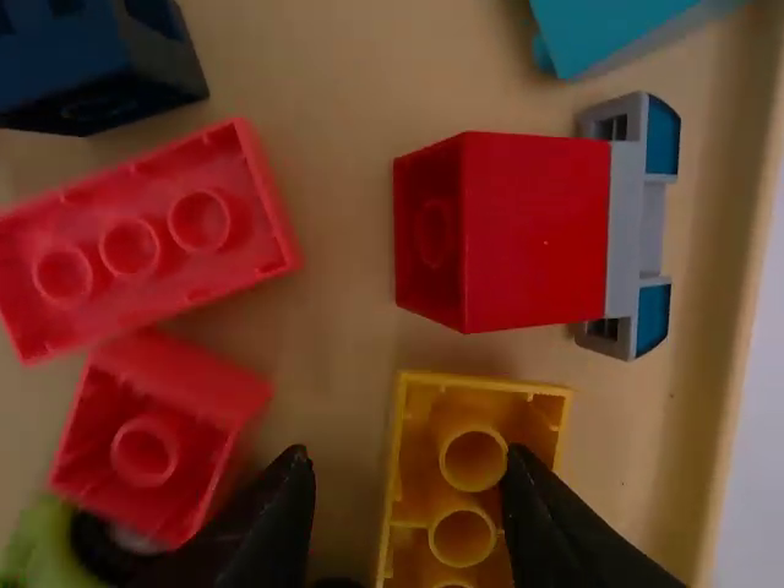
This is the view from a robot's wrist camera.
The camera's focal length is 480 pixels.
Which would be closer to the fingertips, the red block at pixel [539, 232] or the yellow block at pixel [413, 410]?
The yellow block.
